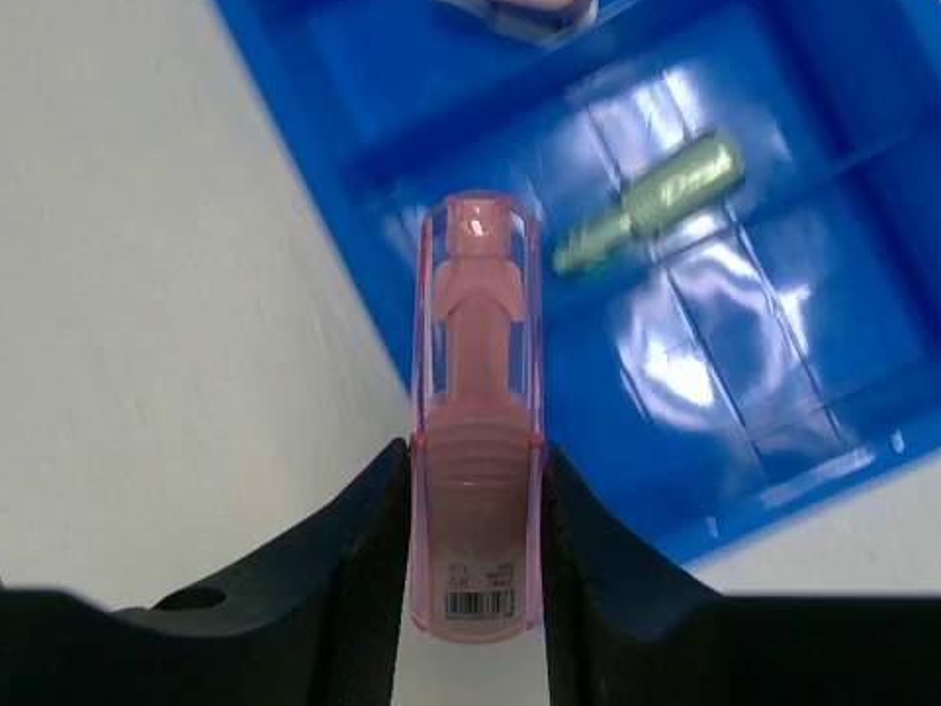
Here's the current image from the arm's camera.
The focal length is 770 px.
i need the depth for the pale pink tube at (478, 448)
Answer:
about 14.0 centimetres
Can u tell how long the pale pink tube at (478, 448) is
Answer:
about 8.2 centimetres
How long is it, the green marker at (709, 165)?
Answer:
about 8.2 centimetres
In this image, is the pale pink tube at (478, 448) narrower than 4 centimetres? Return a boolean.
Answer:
true
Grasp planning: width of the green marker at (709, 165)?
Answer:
about 2.2 centimetres
